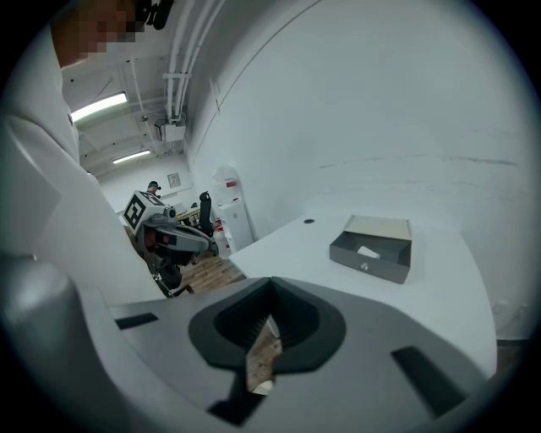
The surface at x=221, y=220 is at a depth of 1511 mm.
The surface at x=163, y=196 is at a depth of 3429 mm.
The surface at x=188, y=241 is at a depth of 205 mm.
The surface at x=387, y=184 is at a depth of 440 mm.
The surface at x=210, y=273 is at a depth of 1470 mm.
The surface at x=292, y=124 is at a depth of 701 mm.
